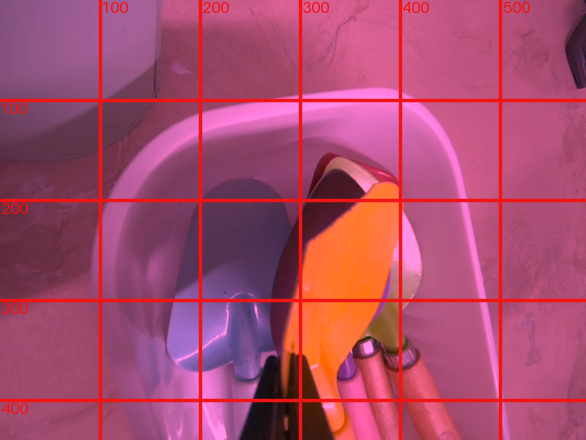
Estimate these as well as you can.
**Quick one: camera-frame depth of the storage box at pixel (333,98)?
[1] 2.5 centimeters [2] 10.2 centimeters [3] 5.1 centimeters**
[2]

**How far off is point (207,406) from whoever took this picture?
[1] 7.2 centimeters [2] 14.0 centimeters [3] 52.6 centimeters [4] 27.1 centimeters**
[2]

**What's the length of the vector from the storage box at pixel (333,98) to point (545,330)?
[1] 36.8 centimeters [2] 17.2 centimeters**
[1]

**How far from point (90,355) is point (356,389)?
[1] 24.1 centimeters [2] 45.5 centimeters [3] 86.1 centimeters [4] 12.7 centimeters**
[4]

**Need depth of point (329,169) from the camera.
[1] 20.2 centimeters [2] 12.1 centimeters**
[2]

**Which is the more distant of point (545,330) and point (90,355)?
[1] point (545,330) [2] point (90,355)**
[1]

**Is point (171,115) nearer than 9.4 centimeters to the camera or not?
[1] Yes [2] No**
[2]

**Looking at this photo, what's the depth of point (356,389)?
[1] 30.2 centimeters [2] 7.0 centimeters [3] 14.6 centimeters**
[3]

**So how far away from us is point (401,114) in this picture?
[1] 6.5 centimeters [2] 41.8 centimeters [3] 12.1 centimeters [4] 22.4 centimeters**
[3]

